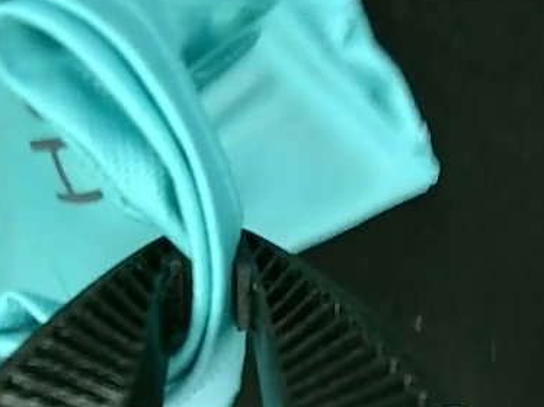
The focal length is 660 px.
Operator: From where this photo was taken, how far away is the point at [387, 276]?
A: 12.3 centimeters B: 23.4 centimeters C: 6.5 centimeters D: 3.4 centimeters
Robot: B
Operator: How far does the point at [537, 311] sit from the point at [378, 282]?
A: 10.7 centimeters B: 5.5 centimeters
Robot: B
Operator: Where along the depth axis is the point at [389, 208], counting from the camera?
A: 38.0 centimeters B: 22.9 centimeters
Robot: B
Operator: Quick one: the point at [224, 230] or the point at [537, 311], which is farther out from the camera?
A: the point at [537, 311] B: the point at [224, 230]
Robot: A
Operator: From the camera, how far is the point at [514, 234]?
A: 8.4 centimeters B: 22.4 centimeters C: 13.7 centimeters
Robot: B
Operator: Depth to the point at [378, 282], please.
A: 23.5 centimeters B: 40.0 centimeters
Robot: A
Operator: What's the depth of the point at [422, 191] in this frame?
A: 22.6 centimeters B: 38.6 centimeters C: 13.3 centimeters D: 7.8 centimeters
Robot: A
